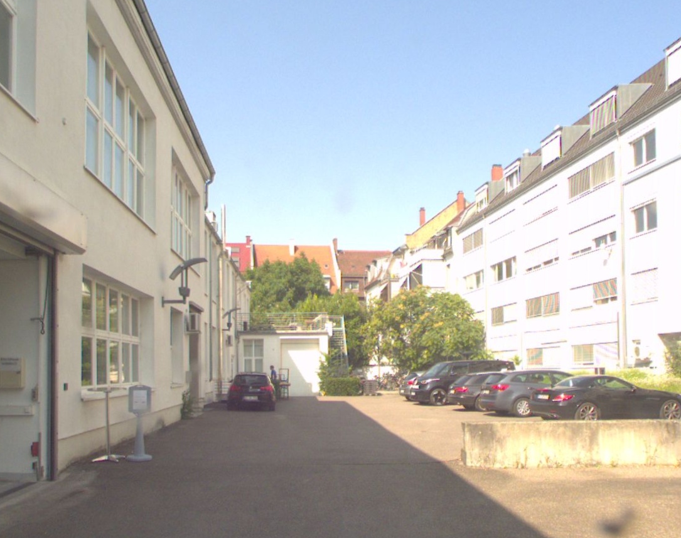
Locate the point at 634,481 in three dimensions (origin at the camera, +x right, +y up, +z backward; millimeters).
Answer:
(3773, -2697, -7807)

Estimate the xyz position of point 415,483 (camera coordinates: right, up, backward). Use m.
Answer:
(0.97, -2.70, -7.55)

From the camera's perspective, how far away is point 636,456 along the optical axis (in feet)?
29.4

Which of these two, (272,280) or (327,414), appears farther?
(272,280)

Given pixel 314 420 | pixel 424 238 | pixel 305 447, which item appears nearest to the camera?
pixel 305 447

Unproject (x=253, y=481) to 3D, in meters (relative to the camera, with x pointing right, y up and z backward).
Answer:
(-1.13, -2.73, -7.59)

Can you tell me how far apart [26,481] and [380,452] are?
5.56 metres

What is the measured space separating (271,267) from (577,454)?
2511 inches

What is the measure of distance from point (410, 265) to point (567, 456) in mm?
48606

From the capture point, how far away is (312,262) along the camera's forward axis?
73.6 metres

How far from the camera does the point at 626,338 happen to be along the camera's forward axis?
2958cm

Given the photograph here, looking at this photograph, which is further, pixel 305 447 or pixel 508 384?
pixel 508 384

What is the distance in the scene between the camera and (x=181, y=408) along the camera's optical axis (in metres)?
17.1

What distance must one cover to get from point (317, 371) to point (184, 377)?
69.3 ft

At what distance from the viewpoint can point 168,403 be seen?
15239 millimetres

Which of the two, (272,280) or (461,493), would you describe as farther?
(272,280)

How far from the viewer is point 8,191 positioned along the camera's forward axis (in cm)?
634

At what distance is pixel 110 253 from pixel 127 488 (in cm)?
512

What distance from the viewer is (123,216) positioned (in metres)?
11.9

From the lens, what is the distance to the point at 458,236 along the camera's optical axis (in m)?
51.8

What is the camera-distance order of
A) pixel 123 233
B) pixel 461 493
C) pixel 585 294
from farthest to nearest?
1. pixel 585 294
2. pixel 123 233
3. pixel 461 493

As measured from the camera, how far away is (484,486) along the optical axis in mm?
7428

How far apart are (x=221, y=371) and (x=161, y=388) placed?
14.0m
